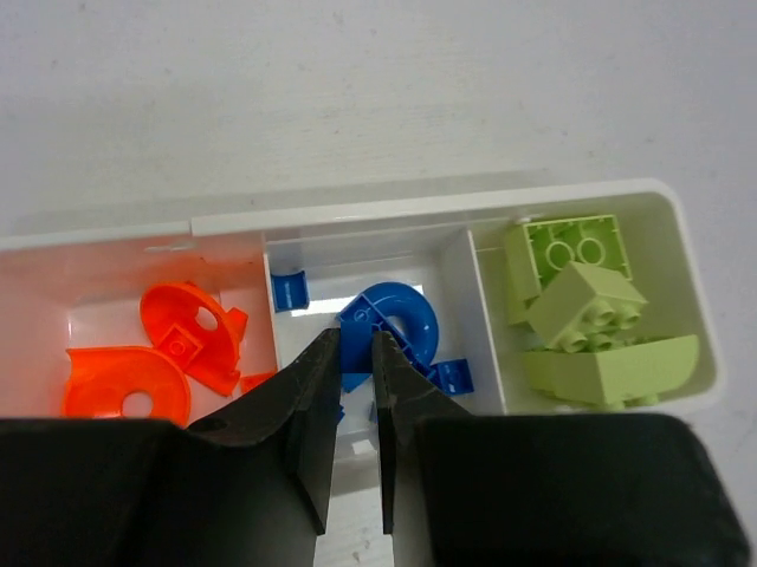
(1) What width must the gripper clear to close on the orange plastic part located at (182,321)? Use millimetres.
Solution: 47 mm
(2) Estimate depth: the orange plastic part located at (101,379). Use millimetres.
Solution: 181 mm
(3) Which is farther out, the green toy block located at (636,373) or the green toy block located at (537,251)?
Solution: The green toy block located at (537,251)
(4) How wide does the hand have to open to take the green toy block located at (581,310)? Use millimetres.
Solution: 43 mm
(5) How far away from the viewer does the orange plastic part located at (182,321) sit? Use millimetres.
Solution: 191 mm
